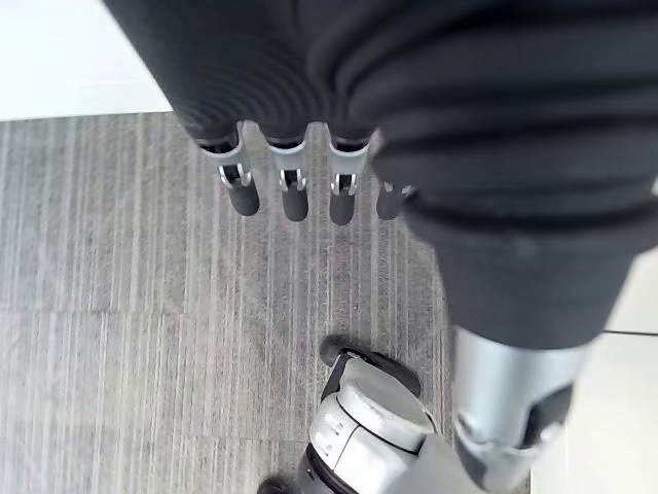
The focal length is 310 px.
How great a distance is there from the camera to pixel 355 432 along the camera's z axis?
238 millimetres

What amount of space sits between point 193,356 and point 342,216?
0.447 metres

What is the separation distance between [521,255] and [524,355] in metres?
0.032

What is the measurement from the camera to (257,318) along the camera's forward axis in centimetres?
57.8

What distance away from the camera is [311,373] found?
0.569m

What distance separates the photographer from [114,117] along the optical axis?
0.612 metres

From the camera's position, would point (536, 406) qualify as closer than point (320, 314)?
Yes

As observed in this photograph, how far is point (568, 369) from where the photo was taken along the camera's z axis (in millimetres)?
78

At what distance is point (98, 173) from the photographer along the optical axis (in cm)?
60.4

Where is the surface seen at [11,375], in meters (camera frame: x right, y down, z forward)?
(-0.625, 0.227, 0.582)

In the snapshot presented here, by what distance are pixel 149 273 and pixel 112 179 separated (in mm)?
198

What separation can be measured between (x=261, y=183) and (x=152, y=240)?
0.770 ft

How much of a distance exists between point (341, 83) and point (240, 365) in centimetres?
59.6

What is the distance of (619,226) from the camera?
50 mm

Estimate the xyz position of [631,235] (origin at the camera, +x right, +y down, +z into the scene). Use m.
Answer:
(0.049, -0.004, 0.051)

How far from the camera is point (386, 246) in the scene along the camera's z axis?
58.1 centimetres

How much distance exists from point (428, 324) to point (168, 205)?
0.542 meters

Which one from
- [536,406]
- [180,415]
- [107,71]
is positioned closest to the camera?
[536,406]

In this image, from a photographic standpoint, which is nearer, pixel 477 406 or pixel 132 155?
pixel 477 406

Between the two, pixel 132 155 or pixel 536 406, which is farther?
pixel 132 155

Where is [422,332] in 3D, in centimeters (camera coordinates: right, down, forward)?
(15.3, 14.0, 56.8)

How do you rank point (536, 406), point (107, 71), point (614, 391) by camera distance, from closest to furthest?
point (536, 406) → point (614, 391) → point (107, 71)

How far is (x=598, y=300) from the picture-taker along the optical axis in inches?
2.51
